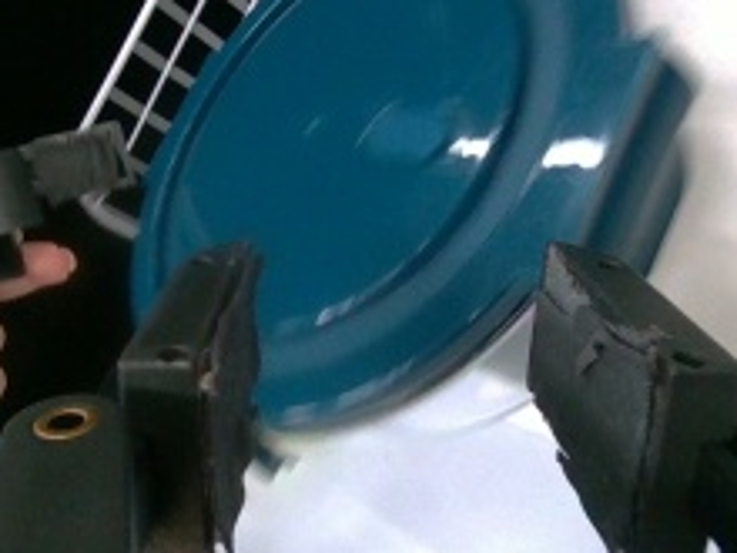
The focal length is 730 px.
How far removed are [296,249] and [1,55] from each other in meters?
1.006

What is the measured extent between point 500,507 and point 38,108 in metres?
1.012

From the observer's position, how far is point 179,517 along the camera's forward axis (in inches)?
3.04

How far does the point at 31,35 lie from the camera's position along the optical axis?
3.569 feet

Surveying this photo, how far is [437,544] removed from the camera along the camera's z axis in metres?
0.416

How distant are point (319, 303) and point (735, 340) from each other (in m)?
0.208

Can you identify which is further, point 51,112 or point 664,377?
point 51,112

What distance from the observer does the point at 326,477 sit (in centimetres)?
48.4

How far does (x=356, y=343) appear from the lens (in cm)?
23.5

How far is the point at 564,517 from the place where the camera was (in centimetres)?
37.7

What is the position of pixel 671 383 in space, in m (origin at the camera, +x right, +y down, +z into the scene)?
(0.030, 0.011, 0.074)

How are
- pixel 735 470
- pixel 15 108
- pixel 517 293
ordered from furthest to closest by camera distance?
pixel 15 108 > pixel 517 293 > pixel 735 470

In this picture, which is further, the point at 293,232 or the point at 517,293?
the point at 293,232

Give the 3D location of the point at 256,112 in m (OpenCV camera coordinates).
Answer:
(-0.053, -0.077, 0.338)

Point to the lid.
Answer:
[403,152]

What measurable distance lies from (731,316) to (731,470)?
311mm

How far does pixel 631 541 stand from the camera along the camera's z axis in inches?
3.15

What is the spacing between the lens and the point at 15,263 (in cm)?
26.8
